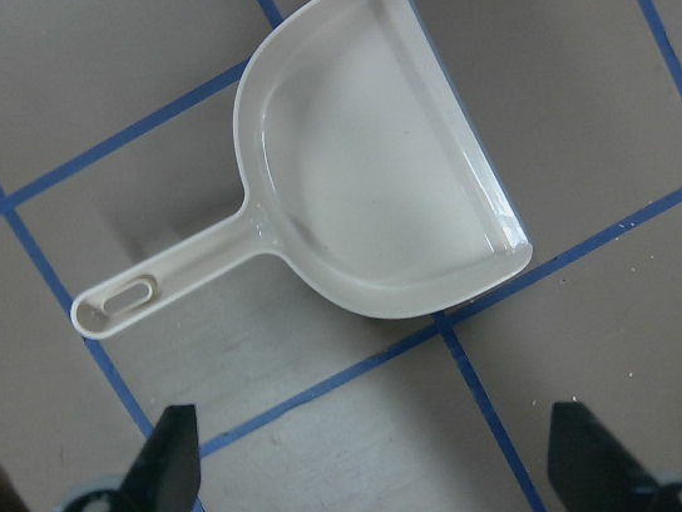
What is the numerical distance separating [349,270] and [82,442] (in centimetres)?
24.5

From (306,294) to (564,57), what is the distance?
25.6cm

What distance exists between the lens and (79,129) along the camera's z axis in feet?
1.363

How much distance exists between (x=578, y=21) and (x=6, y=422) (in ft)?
1.701

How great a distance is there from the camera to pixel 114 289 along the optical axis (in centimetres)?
34.7

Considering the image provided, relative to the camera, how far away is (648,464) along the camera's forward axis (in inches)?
18.87

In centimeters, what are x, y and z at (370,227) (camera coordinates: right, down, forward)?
(2.2, -2.1, 43.6)

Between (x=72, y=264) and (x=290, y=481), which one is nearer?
(x=72, y=264)

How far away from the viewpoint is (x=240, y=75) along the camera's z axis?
16.47 inches

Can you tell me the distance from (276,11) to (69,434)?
350 millimetres

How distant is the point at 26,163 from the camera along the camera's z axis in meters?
0.416

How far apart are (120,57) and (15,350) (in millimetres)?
229

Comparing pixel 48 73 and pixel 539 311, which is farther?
pixel 539 311

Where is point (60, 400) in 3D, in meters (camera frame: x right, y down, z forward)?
(-0.213, 0.110, 0.440)

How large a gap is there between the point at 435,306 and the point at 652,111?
8.77 inches

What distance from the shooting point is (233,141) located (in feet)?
1.389

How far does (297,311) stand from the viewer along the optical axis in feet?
1.452

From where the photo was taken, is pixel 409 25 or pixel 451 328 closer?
pixel 409 25

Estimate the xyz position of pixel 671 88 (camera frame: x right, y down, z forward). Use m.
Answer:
(0.245, -0.124, 0.439)

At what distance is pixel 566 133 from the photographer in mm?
438

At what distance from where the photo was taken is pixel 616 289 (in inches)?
18.00
